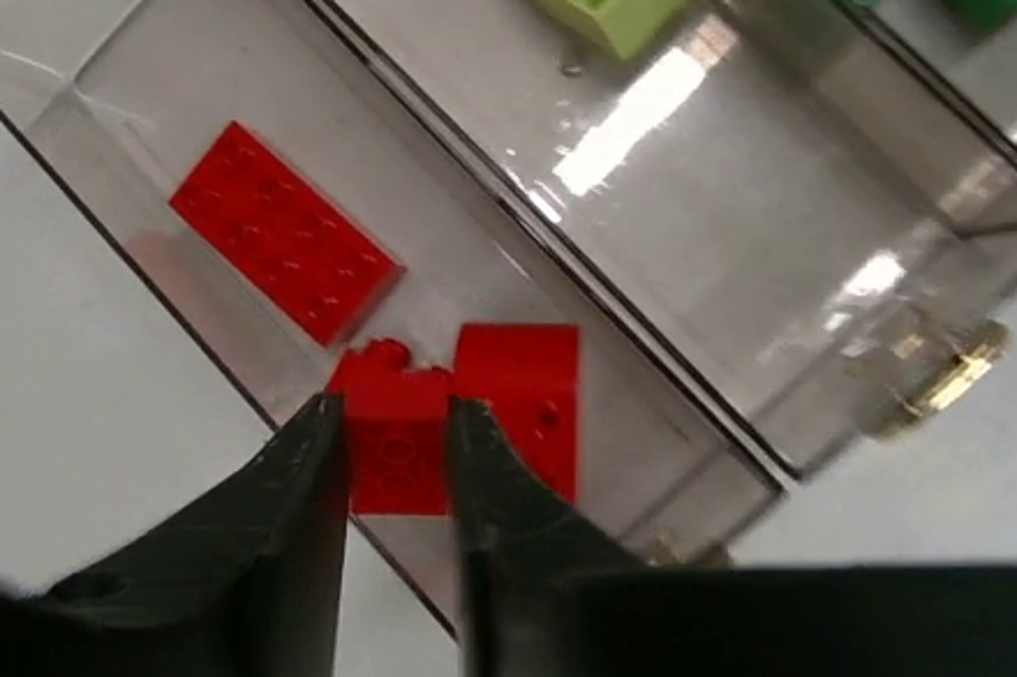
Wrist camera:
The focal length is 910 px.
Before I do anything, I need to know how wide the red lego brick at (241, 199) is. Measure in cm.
3.1 centimeters
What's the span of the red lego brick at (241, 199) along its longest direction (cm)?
6.5 centimeters
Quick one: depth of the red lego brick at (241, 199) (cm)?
25.6 centimeters
